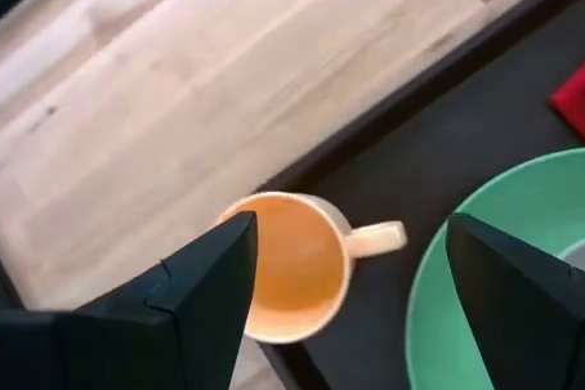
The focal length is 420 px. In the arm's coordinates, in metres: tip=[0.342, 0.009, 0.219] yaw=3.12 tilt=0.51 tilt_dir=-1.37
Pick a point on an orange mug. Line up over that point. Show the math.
Orange mug: pixel (286, 264)
Where the gripper would land: (368, 228)
Gap right in the image ≈ -0.052 m
Gap up in the image ≈ -0.022 m
Image right, in the arm's axes = (cos(yaw), sin(yaw)) = (cos(3.12), sin(3.12)) = (-1.000, 0.022)
Image up, in the arm's axes = (-sin(yaw), cos(yaw)) = (-0.022, -1.000)
Move = gap right × image right + gap up × image up = -0.052 × (-1.000, 0.022) + (-0.022) × (-0.022, -1.000) = (0.052, 0.021) m
New position = tip + move = (0.342, 0.009) + (0.052, 0.021) = (0.394, 0.030) m
Length of the move = √(0.052² + 0.021²) = 0.056 m
Lined up before the move (within 0.02 m)? 0.056 ≥ 0.02, so no
